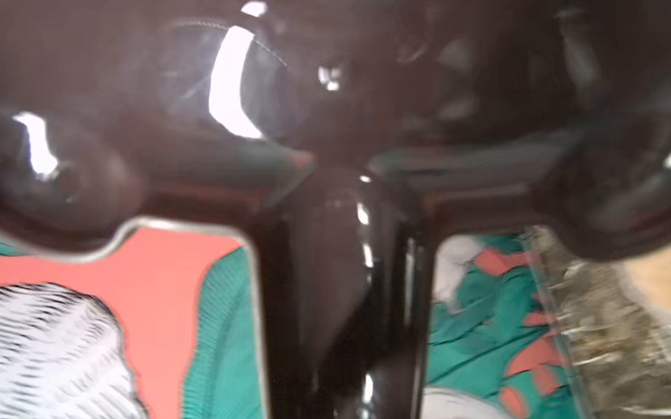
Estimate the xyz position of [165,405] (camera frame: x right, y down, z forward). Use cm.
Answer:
(-19.3, 20.9, 46.4)

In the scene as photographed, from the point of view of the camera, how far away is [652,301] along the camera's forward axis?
21.7 cm

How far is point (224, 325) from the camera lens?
0.535 m

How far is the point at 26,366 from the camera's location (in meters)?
0.449

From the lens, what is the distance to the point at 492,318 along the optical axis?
25.95 inches

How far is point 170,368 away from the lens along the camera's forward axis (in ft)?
1.603

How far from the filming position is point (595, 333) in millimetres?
554

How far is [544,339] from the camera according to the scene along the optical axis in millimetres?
661

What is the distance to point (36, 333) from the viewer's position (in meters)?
0.470

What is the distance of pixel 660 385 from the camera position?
462 millimetres

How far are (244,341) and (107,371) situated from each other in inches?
6.13

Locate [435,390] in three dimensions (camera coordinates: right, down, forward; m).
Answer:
(0.139, 0.236, 0.563)

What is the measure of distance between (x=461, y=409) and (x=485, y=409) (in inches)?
1.52

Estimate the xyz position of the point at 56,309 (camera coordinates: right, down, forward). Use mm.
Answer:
(-330, 111, 490)
